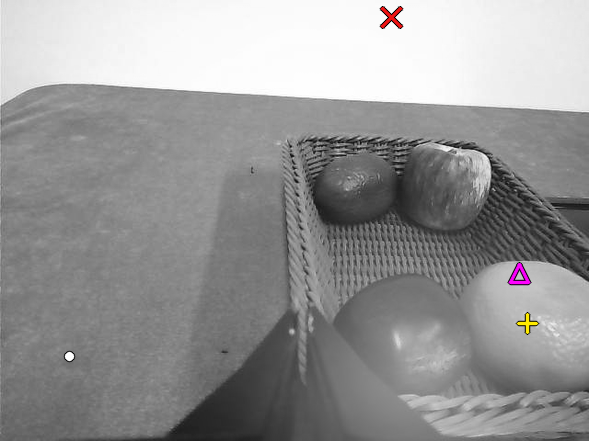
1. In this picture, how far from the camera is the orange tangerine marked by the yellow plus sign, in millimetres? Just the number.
206
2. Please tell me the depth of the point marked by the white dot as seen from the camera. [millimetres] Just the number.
246
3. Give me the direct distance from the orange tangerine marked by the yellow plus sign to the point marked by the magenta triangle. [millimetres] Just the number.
36
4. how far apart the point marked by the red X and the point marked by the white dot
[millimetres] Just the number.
628
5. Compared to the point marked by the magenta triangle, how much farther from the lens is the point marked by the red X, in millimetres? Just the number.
419
